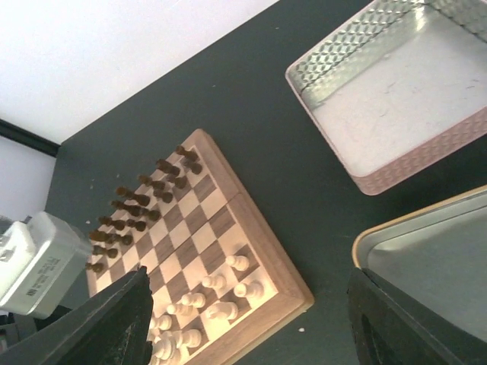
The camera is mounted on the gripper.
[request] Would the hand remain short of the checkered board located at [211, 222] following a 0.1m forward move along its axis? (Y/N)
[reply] Y
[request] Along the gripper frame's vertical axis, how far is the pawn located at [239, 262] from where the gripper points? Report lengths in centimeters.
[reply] down by 13.8cm
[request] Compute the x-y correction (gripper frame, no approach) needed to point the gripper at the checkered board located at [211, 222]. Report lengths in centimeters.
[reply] left by 4.2cm and down by 13.0cm
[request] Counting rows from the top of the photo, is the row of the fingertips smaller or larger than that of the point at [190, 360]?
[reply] smaller
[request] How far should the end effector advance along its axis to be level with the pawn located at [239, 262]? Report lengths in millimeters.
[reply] about 171mm
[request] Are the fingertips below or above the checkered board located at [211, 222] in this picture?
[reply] below
